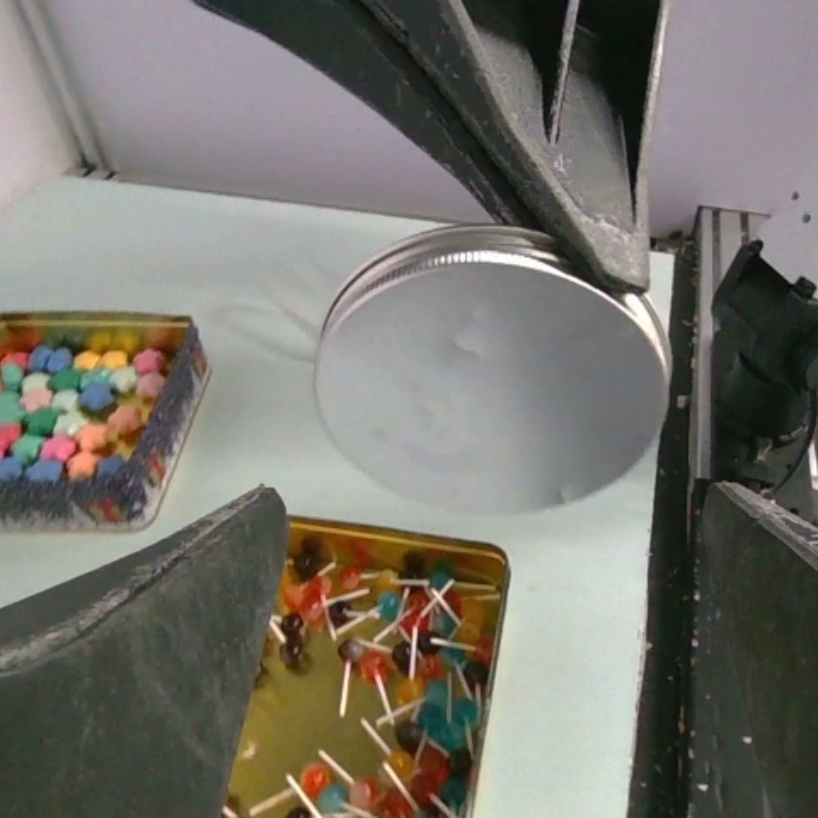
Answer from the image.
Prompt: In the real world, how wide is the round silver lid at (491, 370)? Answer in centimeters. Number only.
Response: 7.8

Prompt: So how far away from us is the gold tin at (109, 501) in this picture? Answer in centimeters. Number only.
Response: 47.9

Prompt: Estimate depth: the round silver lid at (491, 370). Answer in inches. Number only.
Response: 6.3

